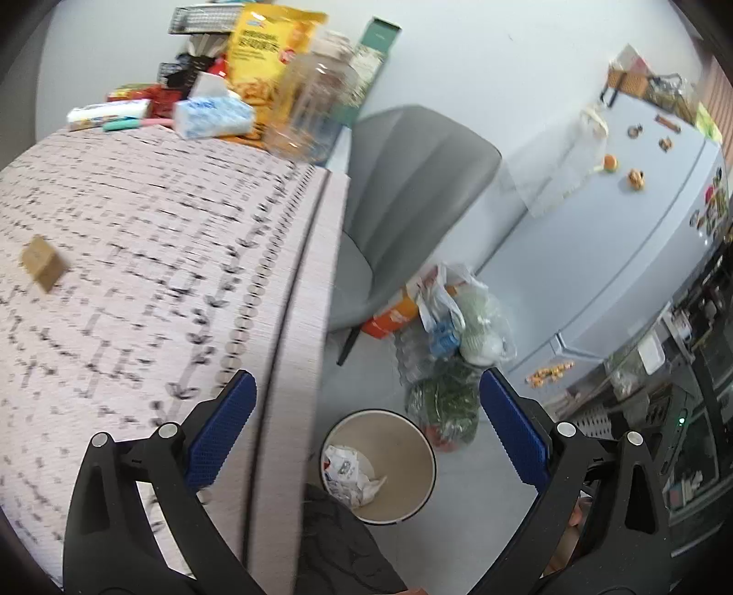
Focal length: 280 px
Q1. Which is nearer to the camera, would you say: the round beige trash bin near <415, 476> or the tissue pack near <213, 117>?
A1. the tissue pack

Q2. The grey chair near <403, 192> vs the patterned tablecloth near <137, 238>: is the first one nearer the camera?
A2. no

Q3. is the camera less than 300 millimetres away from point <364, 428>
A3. no

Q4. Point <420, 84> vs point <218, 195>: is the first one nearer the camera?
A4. no

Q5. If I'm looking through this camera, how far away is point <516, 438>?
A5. 75 millimetres

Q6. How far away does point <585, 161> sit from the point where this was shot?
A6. 618 millimetres

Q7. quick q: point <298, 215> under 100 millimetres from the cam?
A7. no

